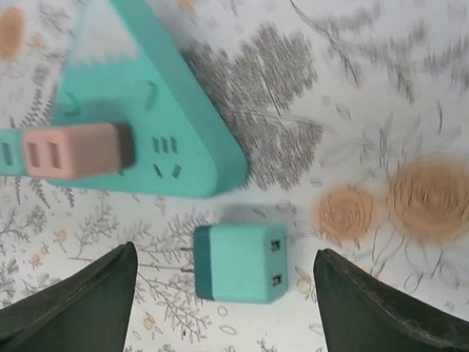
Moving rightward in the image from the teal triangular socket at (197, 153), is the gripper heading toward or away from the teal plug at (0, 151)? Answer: away from
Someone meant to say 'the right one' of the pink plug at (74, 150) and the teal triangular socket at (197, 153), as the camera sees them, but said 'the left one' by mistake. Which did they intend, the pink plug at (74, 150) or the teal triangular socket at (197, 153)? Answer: the teal triangular socket
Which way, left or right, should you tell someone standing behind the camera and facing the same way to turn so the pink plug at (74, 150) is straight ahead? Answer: left
